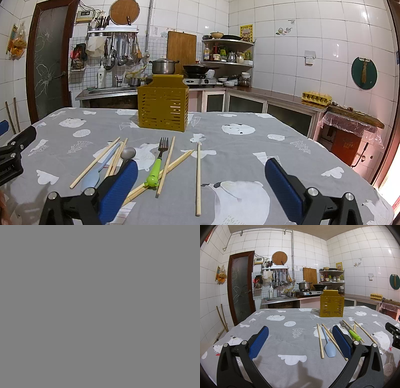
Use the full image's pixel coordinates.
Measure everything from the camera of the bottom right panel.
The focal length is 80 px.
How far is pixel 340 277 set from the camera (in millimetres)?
1925

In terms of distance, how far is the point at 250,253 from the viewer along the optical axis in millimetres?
1171

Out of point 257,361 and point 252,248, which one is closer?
point 257,361

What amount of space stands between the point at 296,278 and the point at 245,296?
1.244m

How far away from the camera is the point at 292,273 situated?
5.621 ft

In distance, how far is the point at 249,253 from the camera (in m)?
1.156

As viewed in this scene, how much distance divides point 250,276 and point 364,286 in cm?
264.7

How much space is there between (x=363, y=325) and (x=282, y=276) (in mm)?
1654

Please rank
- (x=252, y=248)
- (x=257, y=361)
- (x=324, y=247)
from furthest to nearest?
(x=324, y=247) → (x=252, y=248) → (x=257, y=361)

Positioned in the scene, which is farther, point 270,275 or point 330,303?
point 270,275

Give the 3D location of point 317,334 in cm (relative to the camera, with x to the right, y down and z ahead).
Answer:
(7.1, 11.8, 28.6)

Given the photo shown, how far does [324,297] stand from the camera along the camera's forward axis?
440 mm

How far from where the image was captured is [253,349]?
6.1 centimetres

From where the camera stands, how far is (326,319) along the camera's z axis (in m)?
0.416

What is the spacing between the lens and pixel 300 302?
1.321 m

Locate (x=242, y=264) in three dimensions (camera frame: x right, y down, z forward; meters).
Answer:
(-1.263, -0.877, 1.161)

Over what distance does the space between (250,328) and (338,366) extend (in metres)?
0.393
